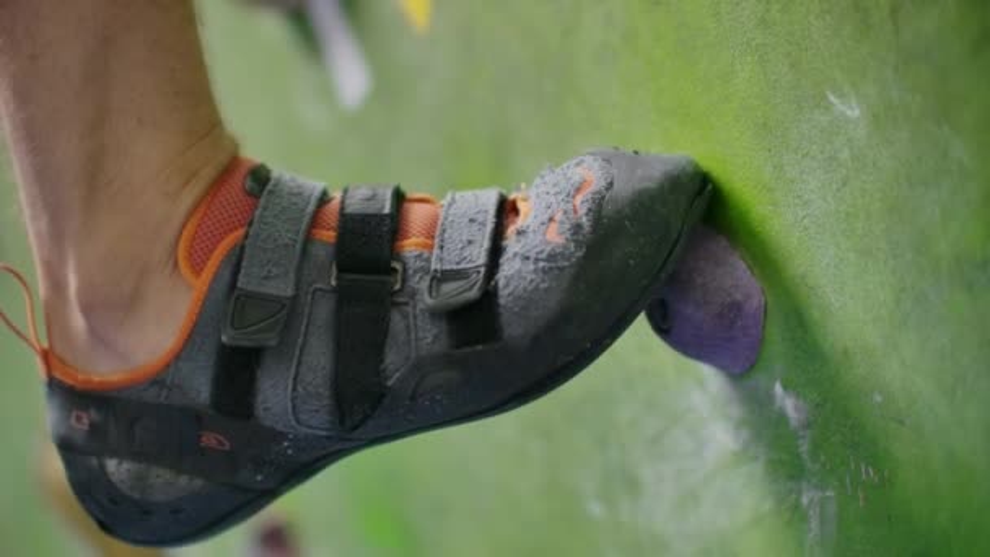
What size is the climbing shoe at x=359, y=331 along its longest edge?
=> Around 24.7cm.
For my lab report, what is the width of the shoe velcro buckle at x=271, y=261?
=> Around 2.1cm.
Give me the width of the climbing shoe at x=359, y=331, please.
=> Around 10.1cm.
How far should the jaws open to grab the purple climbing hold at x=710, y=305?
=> Around 4.2cm.
